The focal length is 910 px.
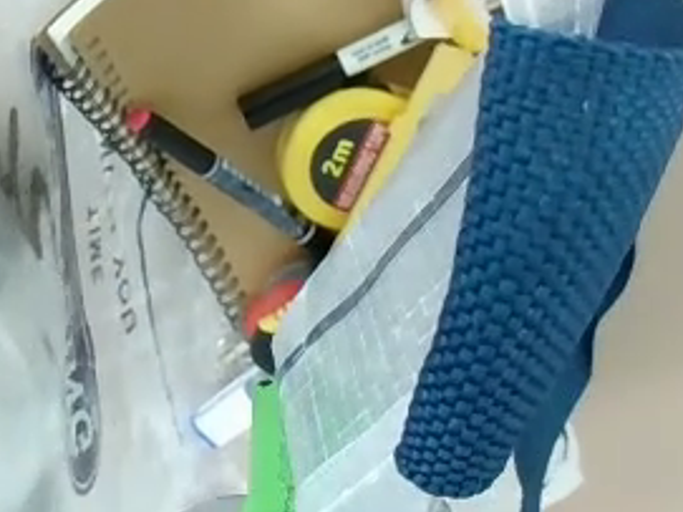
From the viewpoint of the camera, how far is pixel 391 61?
341 millimetres

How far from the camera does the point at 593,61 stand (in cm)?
8.1

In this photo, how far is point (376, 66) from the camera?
0.339 metres

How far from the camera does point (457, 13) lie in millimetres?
324

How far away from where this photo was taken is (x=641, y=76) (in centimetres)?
8.3

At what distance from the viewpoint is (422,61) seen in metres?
0.344

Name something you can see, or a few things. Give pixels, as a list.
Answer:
- black marker (331,74)
- yellow tape measure (341,150)

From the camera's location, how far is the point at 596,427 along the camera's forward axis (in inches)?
16.41

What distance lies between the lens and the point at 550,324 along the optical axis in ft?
0.305
